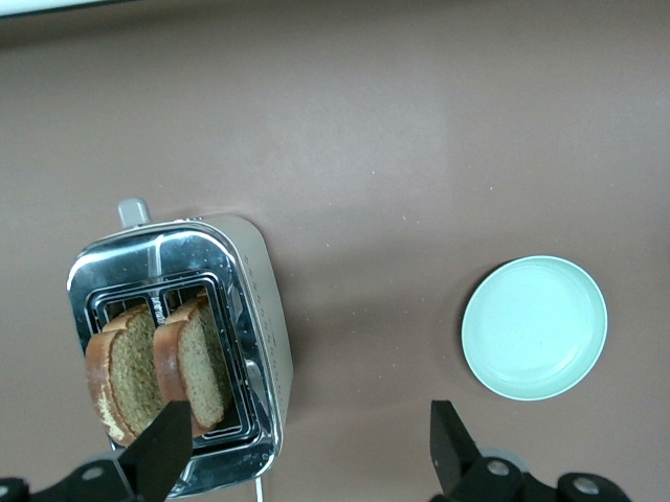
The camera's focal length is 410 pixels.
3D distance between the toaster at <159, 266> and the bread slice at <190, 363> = 3.3 inches
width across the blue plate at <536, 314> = 7.7 inches
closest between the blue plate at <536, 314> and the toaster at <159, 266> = The toaster
